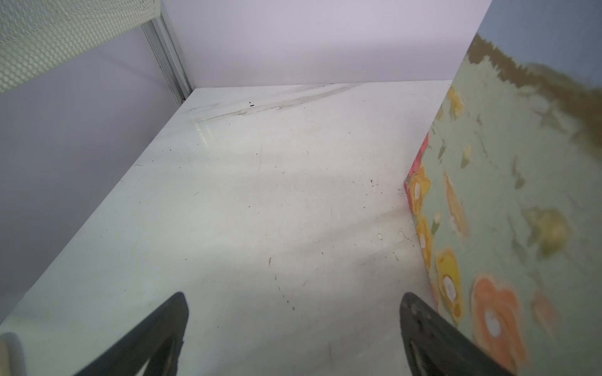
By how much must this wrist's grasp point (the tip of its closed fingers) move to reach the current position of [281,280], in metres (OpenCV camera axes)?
(-0.012, 0.021, 0.073)

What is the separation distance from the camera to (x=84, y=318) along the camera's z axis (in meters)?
0.163

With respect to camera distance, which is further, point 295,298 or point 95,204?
point 95,204

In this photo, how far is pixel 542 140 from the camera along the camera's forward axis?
7.4cm

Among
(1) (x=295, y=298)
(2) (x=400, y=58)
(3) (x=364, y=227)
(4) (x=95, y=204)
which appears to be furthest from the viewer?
(2) (x=400, y=58)

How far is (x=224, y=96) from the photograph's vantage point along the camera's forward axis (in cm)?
37.7

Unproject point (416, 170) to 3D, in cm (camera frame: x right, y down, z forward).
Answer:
(10.8, -1.2, 19.0)

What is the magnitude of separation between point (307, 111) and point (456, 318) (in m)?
0.282

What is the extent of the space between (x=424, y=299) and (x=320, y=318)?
0.247 ft

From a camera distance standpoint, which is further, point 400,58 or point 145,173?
point 400,58

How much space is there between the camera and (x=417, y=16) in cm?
32.5

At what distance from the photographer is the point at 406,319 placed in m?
0.091

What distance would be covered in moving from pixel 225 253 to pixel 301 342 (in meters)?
0.090

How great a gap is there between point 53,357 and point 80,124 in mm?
225

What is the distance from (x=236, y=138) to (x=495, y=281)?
283mm

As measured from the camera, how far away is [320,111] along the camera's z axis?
1.053ft

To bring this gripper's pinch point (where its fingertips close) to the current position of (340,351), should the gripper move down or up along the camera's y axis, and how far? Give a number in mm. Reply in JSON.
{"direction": "down", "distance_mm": 50}

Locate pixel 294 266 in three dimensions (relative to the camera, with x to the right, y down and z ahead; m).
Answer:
(-0.001, 0.063, 0.174)

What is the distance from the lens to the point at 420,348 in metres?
0.081

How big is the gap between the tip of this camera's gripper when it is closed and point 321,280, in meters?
0.075

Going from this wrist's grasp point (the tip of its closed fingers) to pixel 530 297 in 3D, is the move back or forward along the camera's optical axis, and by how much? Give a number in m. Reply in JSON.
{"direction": "back", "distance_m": 0.019}

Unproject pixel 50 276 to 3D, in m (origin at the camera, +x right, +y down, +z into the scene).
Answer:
(-0.220, 0.077, 0.188)

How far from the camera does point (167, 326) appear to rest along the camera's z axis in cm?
8.1

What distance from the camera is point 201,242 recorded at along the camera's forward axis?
0.196 m

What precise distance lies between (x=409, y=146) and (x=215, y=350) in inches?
10.50

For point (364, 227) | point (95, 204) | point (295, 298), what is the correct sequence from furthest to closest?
point (95, 204) → point (364, 227) → point (295, 298)
